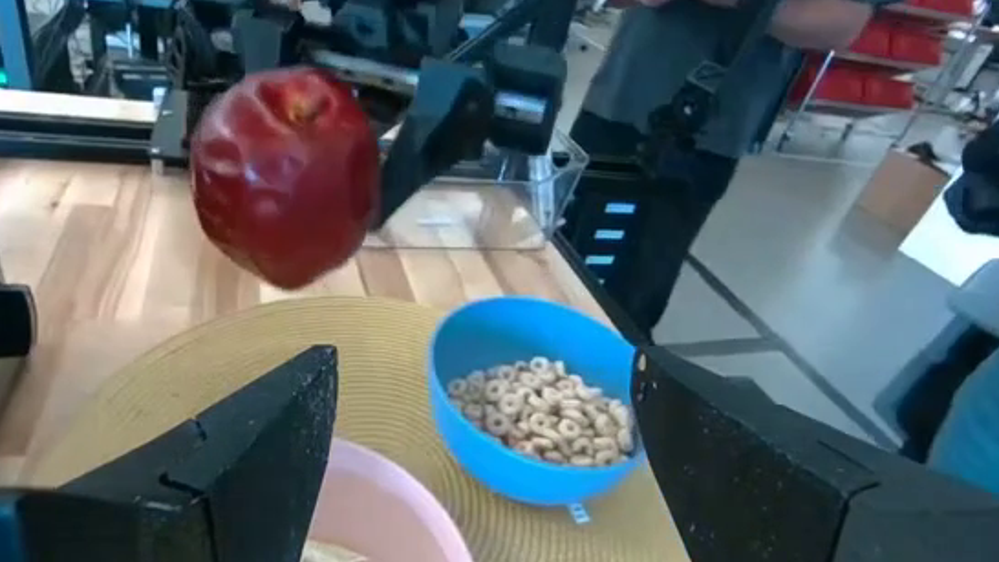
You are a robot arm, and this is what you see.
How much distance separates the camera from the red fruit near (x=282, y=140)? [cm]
20.2 cm.
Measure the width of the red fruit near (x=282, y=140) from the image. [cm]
6.6 cm.
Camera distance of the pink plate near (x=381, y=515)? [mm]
333 mm.
